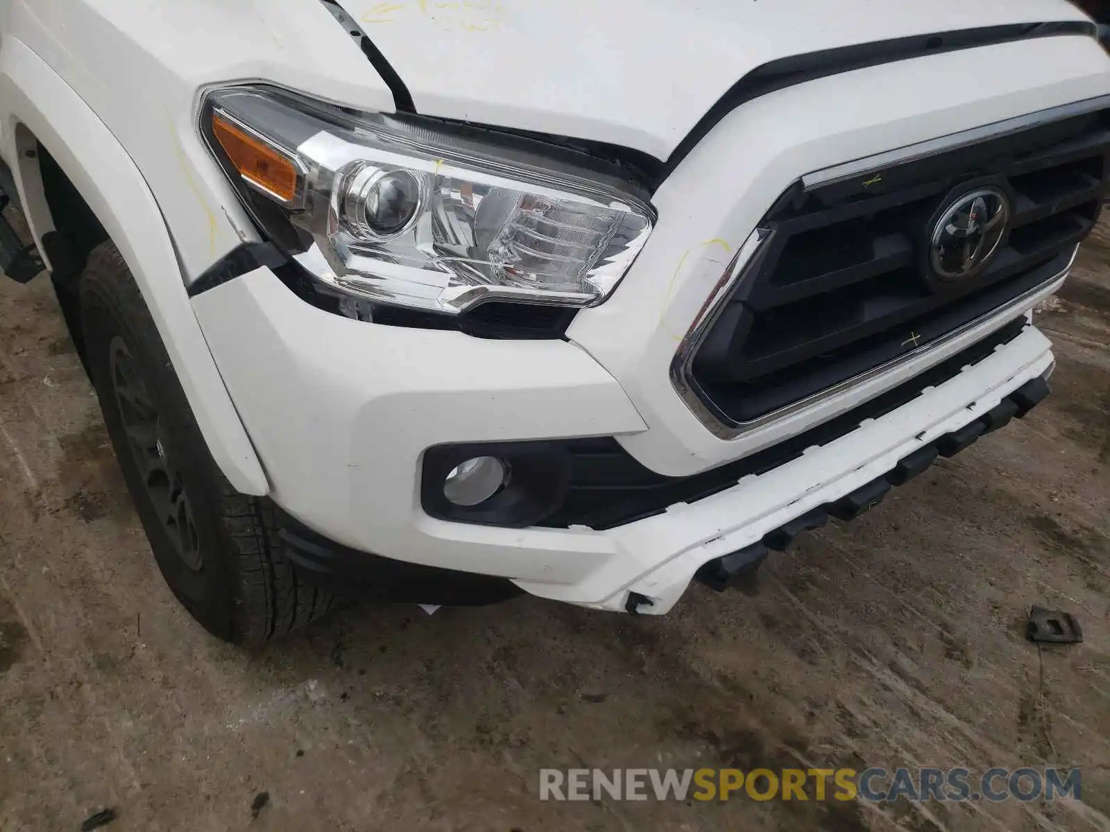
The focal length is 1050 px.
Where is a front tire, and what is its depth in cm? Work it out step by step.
Pixel: (183, 475)
Edge pixels: (83, 272), (266, 638)
Span in the image = √((266 − 83)² + (638 − 272)²) = 409 px
Physical span ≈ 67.6 cm
Depth = focal length × physical span / span in the image = 1050 × 67.6 / 409 = 173.5 cm
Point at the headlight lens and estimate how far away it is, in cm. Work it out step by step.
Pixel: (429, 205)
Edge pixels: (212, 142), (632, 262)
Span in the image = √((632 − 212)² + (262 − 142)²) = 437 px
Physical span ≈ 55.3 cm
Depth = focal length × physical span / span in the image = 1050 × 55.3 / 437 = 132.9 cm
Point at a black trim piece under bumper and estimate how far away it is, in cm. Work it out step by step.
Pixel: (875, 489)
Edge pixels: (705, 582), (1048, 386)
Span in the image = √((1048 − 705)² + (582 − 386)²) = 395 px
Physical span ≈ 64.2 cm
Depth = focal length × physical span / span in the image = 1050 × 64.2 / 395 = 170.7 cm
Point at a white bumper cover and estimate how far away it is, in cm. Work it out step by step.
Pixel: (625, 351)
Edge pixels: (279, 504), (1104, 91)
Span in the image = √((1104 − 279)² + (504 − 91)²) = 923 px
Physical span ≈ 122.8 cm
Depth = focal length × physical span / span in the image = 1050 × 122.8 / 923 = 139.7 cm
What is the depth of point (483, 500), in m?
1.493
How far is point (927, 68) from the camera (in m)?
1.549
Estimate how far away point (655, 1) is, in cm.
144.7
